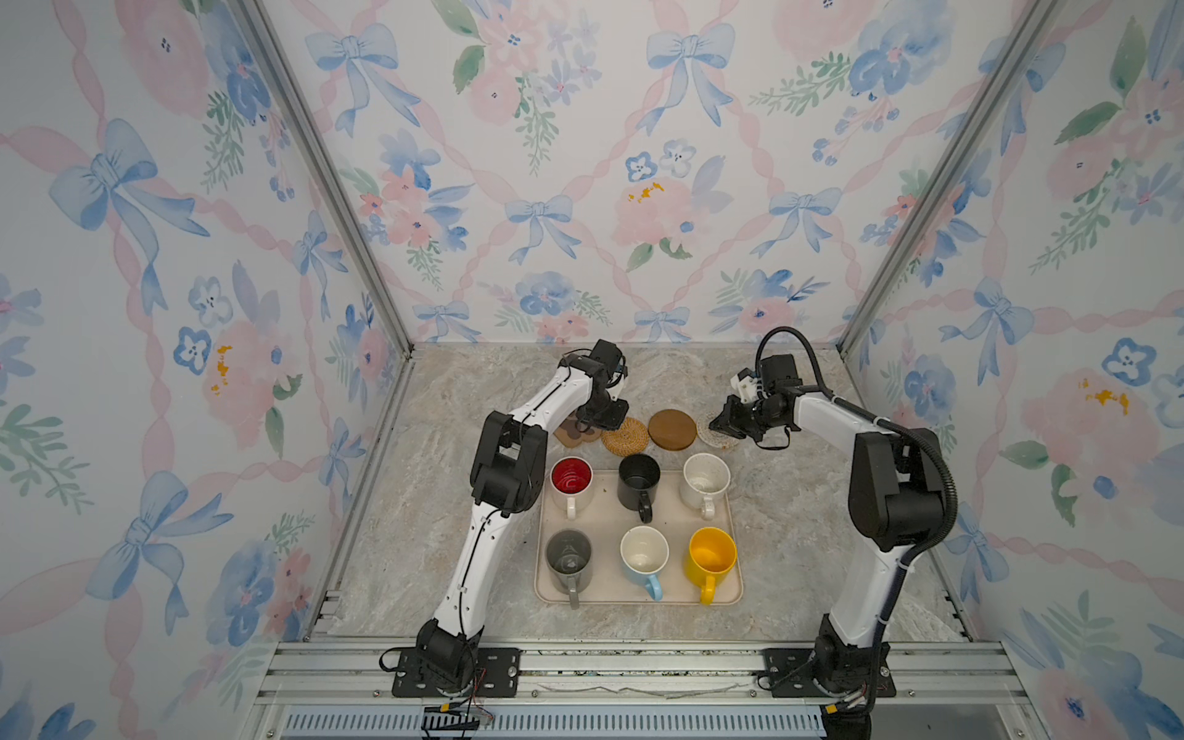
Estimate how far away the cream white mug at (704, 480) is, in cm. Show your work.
Endpoints: (689, 505), (718, 456)
True size ~ 11.6 cm
Size in pixels = sqrt((718 - 689)**2 + (505 - 456)**2) = 57 px
Focal length ~ 460 px
Depth = focal length * true size / size in pixels = 460 * 11.6 / 57 = 93.6 cm
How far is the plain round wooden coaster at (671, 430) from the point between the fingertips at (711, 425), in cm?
9.9
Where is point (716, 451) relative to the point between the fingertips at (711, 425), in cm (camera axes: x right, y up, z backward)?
1.9, -6.0, -2.7
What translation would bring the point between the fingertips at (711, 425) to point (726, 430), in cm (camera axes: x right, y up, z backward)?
1.2, -0.4, 7.9
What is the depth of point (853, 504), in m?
0.58
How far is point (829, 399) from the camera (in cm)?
69.6
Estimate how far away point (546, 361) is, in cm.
120.2
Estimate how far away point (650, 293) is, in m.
1.14
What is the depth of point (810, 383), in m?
1.16
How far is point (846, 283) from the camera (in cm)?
111.3
